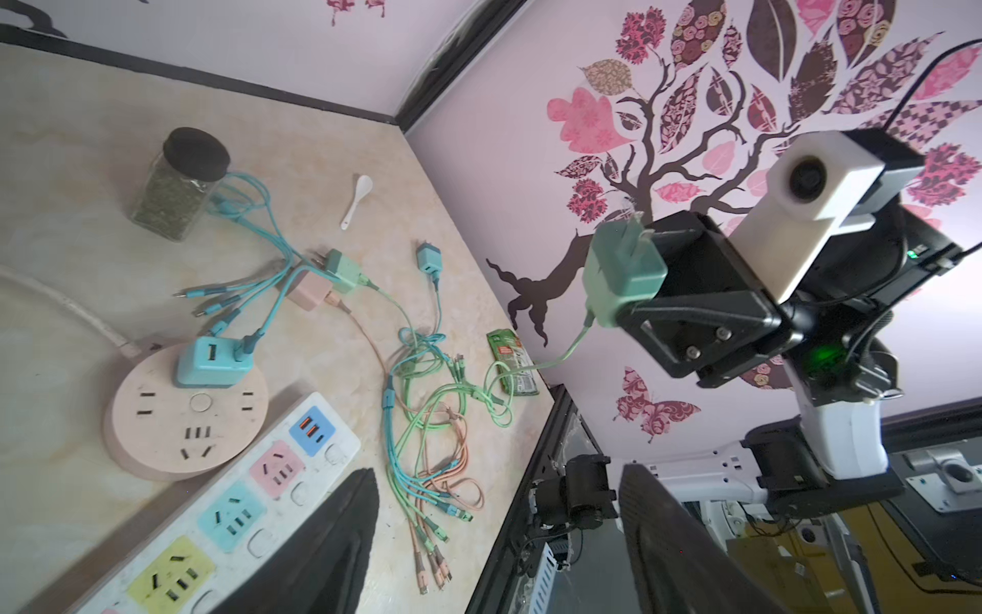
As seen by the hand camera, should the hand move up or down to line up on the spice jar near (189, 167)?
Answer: Up in the wrist-cam view.
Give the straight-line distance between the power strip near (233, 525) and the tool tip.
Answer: It's 293 mm.
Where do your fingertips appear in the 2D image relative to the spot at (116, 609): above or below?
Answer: The fingertips appear above the spot at (116, 609) in the 2D image.
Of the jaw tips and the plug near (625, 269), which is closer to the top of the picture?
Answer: The plug near (625, 269) is closer to the top edge than the jaw tips.
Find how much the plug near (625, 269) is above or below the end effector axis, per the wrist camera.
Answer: Looks like 20 mm up.
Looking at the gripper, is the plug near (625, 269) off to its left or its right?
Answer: Right, as far as I can tell.
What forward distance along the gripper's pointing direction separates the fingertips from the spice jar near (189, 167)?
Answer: Roughly 243 mm.
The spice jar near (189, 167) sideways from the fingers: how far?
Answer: Roughly 255 mm to the left.
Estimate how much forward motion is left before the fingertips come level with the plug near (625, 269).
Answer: 96 mm forward.
